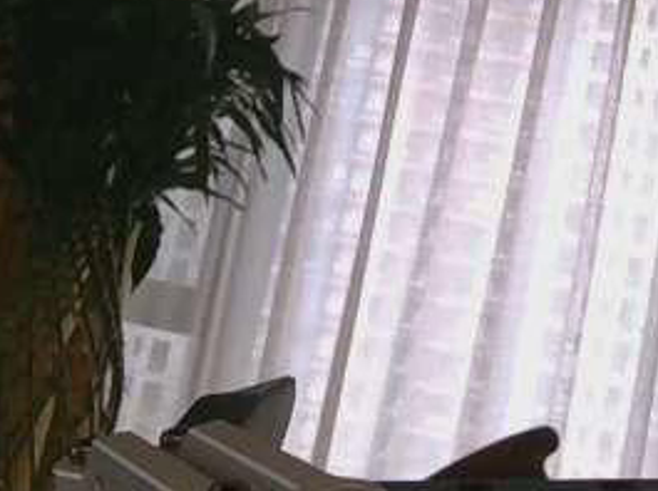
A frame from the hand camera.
Prompt: The spot at <522, 216> — depth? (in meters) A rough figure will do.
Response: about 2.5 m

Prompt: From the camera, how far is the spot at <423, 422>? (in meters) A rough figure will do.
Response: about 2.5 m

Prompt: At what distance from the camera does the spot at <567, 274> appear? (in meters) A rough figure will do.
Response: about 2.5 m

Prompt: The spot at <425, 395> is how far from the camera? (in meters) A rough figure will do.
Response: about 2.5 m

Prompt: Distance of the spot at <405, 26> relative to the spot at <631, 350>? (in meters) A rough figure will do.
Response: about 1.0 m

Prompt: Measure the straight-line distance from the spot at <567, 274> to the spot at <423, 422>. (in meters) A rough figure will do.
Response: about 0.5 m

Prompt: Does the spot at <577, 45> lie beyond 1 m of the camera?
Response: yes

